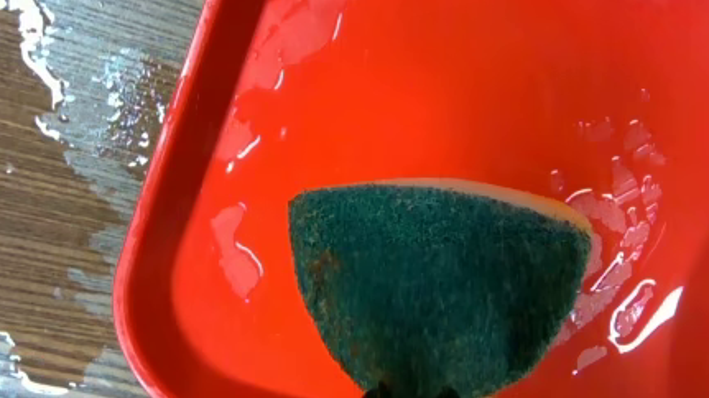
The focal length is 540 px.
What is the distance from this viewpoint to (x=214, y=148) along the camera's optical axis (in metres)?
0.180

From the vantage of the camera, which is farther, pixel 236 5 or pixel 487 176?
pixel 487 176

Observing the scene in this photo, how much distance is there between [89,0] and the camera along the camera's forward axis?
6.90 inches

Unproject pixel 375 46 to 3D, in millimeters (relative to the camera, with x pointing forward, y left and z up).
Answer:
(184, -8, 51)

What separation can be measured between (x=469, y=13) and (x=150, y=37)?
10.5 cm

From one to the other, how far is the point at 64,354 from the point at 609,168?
203 millimetres

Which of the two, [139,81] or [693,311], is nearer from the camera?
[139,81]

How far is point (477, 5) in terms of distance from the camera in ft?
0.614

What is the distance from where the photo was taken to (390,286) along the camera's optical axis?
0.286ft

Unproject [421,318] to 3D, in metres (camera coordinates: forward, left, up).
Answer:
(0.084, -0.011, -0.019)

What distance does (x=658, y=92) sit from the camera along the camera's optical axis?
7.77 inches

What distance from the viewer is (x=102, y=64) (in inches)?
6.96

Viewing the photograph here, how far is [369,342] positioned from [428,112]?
11.7 cm

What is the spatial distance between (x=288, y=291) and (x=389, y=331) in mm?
106

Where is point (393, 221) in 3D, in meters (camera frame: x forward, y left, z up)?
(0.092, -0.007, -0.004)

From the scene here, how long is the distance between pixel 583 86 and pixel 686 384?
0.134 m

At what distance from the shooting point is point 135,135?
7.06 inches

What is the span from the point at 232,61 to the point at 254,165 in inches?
1.30

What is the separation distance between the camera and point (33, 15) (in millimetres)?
174

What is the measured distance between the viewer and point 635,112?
7.74 inches
